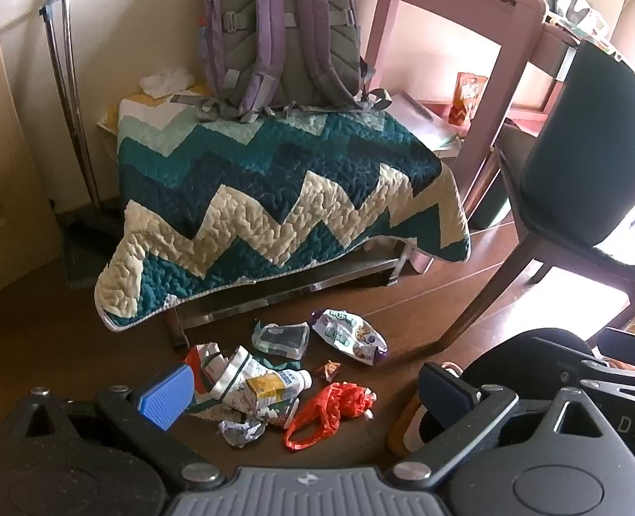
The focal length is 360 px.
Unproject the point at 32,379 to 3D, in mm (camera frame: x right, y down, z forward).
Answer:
(-686, 283, 631)

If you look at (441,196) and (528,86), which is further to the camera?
(528,86)

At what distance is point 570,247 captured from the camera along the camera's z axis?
1.742 ft

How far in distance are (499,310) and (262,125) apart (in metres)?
0.846

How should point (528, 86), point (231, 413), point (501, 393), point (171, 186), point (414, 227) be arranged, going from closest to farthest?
1. point (501, 393)
2. point (171, 186)
3. point (231, 413)
4. point (414, 227)
5. point (528, 86)

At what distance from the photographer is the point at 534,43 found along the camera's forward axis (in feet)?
1.663

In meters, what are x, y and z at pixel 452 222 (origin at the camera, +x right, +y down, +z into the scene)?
(0.303, -0.081, 0.774)

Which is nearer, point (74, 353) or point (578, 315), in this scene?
point (74, 353)

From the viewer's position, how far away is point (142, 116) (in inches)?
26.72

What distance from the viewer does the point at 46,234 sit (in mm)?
793

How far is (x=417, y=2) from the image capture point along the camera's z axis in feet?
2.420

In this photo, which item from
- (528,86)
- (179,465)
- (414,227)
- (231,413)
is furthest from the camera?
(528,86)

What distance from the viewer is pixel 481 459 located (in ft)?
0.194

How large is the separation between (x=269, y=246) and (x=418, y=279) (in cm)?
55.0

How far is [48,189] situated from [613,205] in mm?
1304

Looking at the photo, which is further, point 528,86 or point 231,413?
point 528,86

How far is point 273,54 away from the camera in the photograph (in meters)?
0.658

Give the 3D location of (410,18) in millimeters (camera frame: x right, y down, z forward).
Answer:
(287, -740, 908)

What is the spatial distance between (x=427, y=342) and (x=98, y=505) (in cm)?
91.1

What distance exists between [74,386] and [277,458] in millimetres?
489

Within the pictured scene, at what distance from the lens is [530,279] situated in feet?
3.618

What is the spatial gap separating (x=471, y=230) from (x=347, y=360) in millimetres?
701

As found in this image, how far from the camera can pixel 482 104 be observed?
0.658 metres
